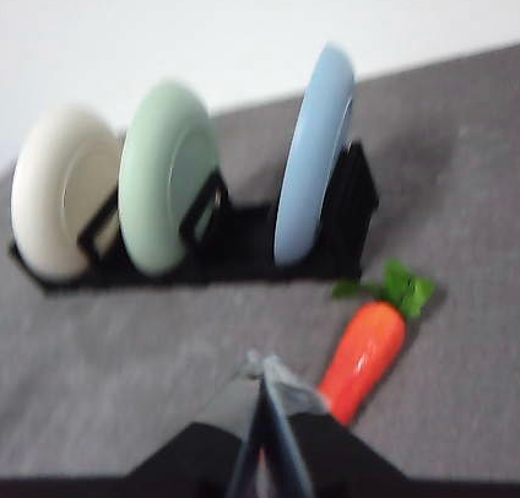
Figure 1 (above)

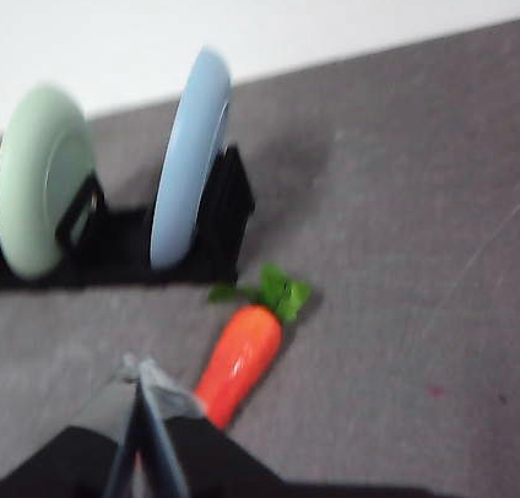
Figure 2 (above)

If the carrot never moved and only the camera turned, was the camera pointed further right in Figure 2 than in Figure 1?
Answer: yes
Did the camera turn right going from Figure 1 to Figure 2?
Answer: yes
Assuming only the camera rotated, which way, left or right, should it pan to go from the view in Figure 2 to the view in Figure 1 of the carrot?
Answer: left
